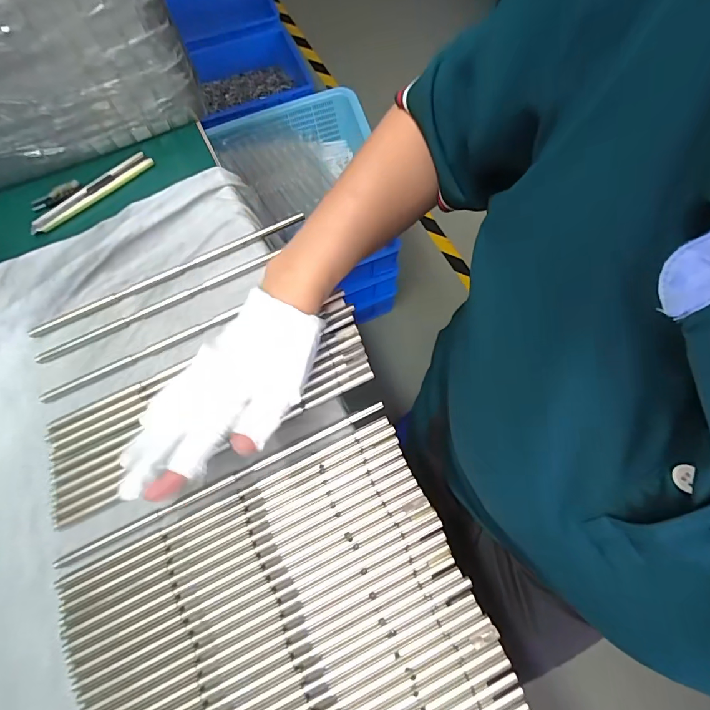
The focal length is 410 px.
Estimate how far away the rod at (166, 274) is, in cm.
37.2
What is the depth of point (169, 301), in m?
0.352
